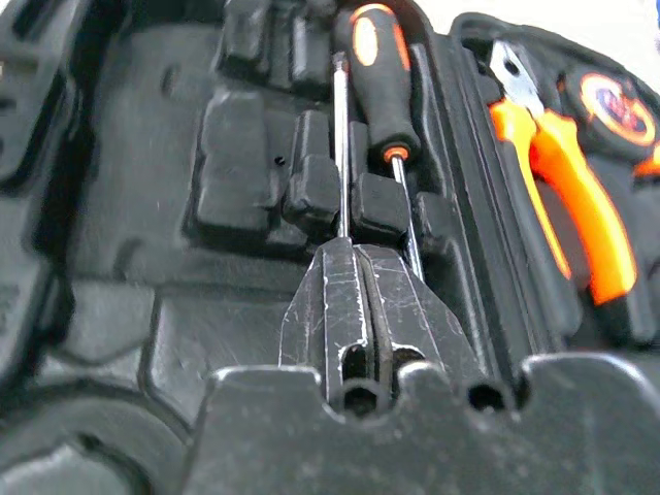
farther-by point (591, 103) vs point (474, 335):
0.07 metres
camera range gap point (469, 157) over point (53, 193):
0.04 metres
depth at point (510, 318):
0.11 metres
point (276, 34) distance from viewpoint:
0.16 metres
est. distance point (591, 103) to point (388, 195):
0.13 metres
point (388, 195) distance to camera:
0.12 metres
